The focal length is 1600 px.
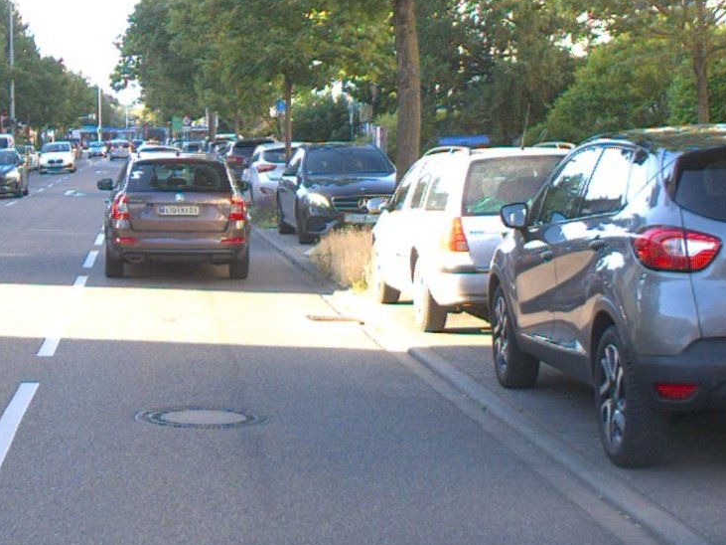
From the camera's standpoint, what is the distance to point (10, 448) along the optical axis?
8.22 meters

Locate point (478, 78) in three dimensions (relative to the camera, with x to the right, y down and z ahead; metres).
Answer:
(3.28, -5.25, 45.90)

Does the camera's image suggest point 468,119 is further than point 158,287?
Yes

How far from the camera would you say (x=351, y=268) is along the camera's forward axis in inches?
711

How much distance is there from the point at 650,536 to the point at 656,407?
981 mm

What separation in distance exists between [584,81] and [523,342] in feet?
85.0

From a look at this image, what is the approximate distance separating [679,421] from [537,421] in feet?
5.59

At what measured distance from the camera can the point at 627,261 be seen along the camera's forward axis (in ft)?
26.0

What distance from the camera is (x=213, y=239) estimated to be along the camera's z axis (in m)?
17.9

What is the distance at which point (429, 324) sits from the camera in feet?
44.0

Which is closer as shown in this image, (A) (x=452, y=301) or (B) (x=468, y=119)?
(A) (x=452, y=301)

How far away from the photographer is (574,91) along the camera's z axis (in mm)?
36151

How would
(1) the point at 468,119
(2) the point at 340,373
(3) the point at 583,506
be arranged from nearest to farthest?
(3) the point at 583,506 < (2) the point at 340,373 < (1) the point at 468,119

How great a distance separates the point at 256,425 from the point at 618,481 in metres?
2.25

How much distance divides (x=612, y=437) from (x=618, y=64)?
27794mm

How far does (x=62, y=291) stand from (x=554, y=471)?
1015 centimetres

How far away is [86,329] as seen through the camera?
13.6 meters

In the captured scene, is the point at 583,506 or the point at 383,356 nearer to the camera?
the point at 583,506

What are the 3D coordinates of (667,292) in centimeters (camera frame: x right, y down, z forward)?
(139, 8, 757)

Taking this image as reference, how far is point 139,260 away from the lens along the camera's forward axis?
59.0 feet

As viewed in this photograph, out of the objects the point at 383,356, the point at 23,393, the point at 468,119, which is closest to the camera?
the point at 23,393

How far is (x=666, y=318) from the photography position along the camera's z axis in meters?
7.61

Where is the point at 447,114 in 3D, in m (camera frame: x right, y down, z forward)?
(2.20, -3.92, 42.32)
